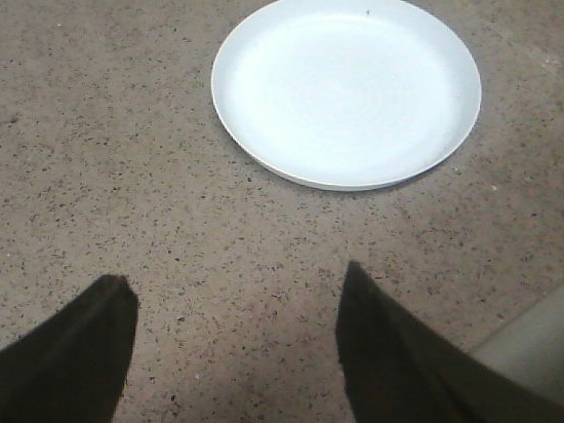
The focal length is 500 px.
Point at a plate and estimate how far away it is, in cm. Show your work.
Pixel: (349, 90)
Edge pixels: (211, 90), (480, 90)
Apparent span = 480 − 211 = 269 px
True span ≈ 18.2 cm
Distance from the camera = focal length × true span ÷ apparent span = 500 × 18.2 ÷ 269 = 33.8 cm
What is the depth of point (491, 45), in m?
0.386
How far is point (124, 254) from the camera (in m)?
0.310
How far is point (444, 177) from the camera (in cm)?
32.6
